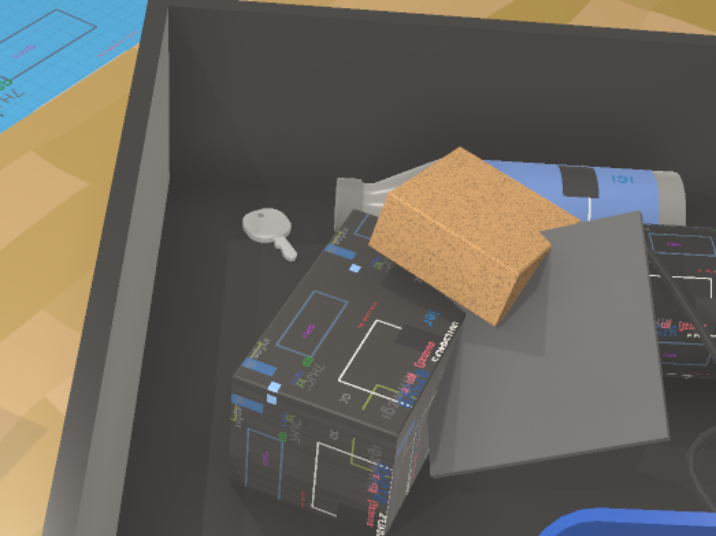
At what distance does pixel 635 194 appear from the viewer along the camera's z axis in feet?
2.574

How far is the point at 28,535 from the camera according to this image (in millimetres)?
658

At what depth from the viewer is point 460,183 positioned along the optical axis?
0.695 meters

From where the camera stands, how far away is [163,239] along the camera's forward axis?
0.813m

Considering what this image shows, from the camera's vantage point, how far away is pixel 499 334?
670 millimetres

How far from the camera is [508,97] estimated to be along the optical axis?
818mm

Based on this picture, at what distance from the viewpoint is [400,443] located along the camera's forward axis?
2.069 ft

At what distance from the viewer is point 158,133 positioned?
759 mm

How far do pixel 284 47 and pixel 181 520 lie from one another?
27.1 cm

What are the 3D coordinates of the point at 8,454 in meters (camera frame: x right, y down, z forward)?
(-0.164, 0.088, 0.693)

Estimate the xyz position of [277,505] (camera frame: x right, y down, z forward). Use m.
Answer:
(-0.037, 0.110, 0.677)

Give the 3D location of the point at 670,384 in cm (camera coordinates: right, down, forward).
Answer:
(16.4, 6.2, 75.7)

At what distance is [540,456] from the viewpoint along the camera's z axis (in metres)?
0.639
